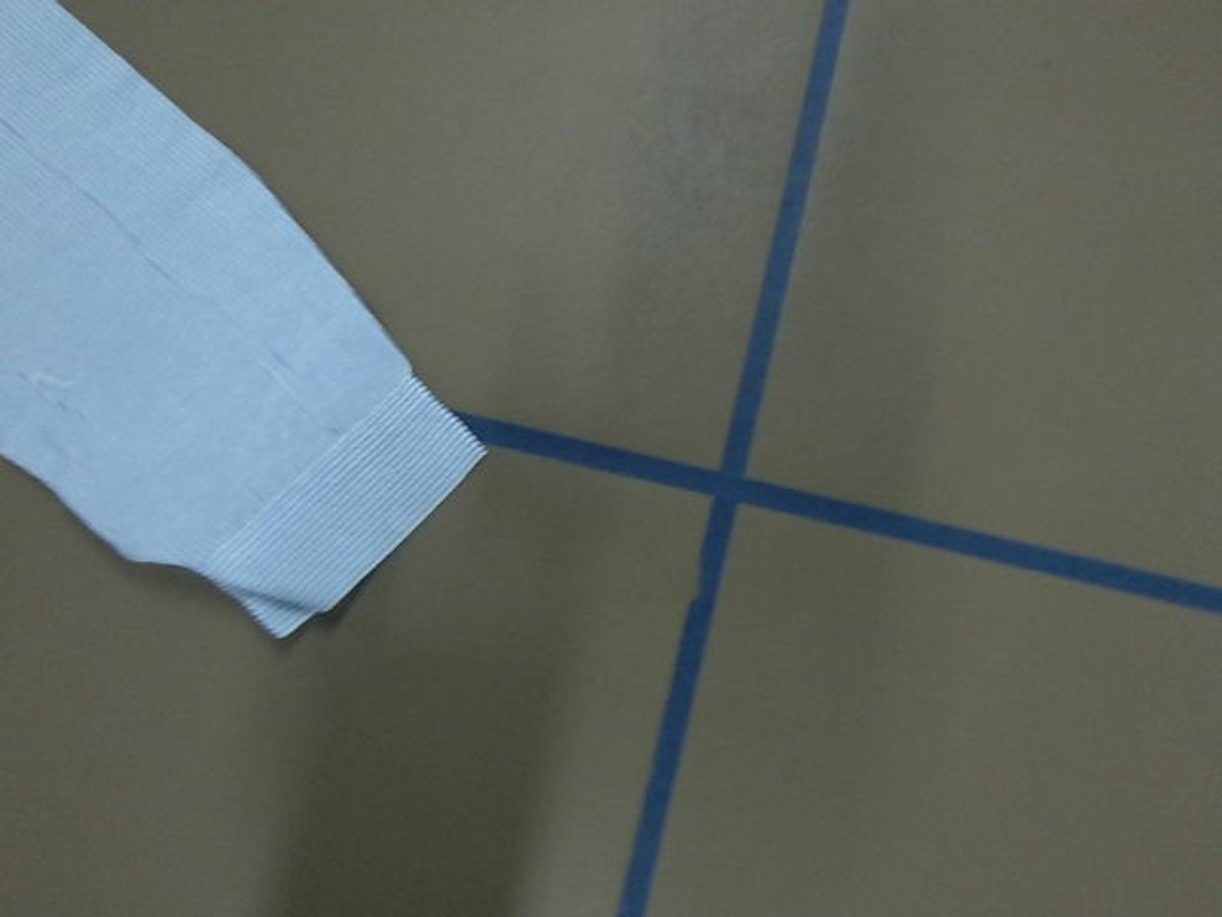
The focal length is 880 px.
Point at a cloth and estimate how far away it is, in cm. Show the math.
Location: (205, 392)
Edge pixels: (12, 460), (273, 199)
Size in pixels = √((273 − 12)² + (460 − 199)²) = 369 px
True size ≈ 14.3 cm
Distance from the camera = focal length × true size ÷ size in pixels = 880 × 14.3 ÷ 369 = 34.1 cm
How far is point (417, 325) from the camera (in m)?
0.353
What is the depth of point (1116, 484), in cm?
35.1
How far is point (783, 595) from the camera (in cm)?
34.0
